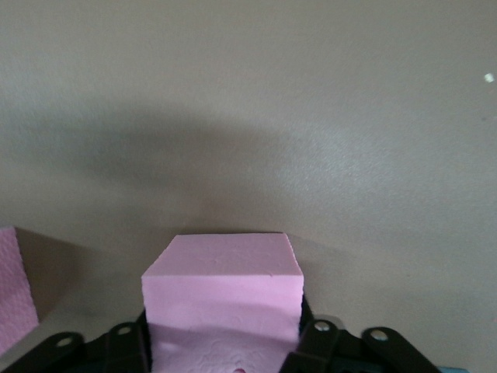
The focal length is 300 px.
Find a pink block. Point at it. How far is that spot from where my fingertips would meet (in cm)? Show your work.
Where the fingertips would meet: pixel (230, 297), depth ≈ 16.4 cm
Pink block: pixel (223, 293), depth ≈ 11.5 cm
Forward = object depth - fingertip depth = 11.5 - 16.4 = -4.9 cm
Right of the fingertips ≈ 0.0 cm
Down from the fingertips ≈ -1.9 cm
Distance = √(forward² + right² + down²) = √((-4.9)² + 0.0² + (-1.9)²) = 5.3 cm
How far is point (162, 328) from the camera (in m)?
0.12
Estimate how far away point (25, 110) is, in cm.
16.2
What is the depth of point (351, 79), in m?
0.16
